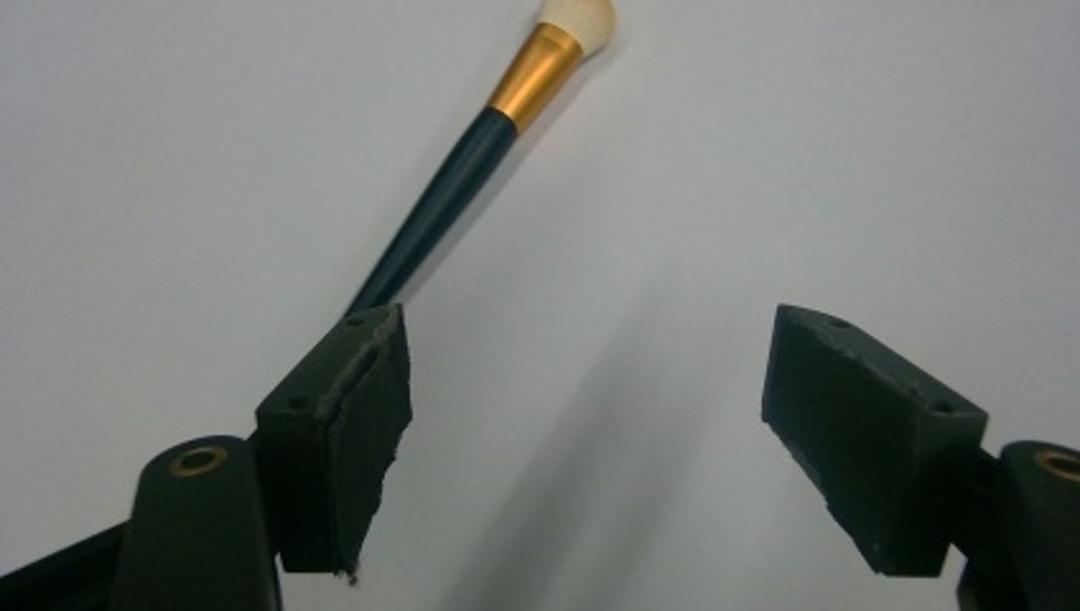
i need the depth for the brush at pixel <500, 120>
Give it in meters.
Estimated at 0.204m.
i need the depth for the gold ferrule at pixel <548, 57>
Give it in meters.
Estimated at 0.213m.
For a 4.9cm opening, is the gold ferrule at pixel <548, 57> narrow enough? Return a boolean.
true
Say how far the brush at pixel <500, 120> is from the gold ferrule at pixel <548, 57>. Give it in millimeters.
Straight line: 34mm.
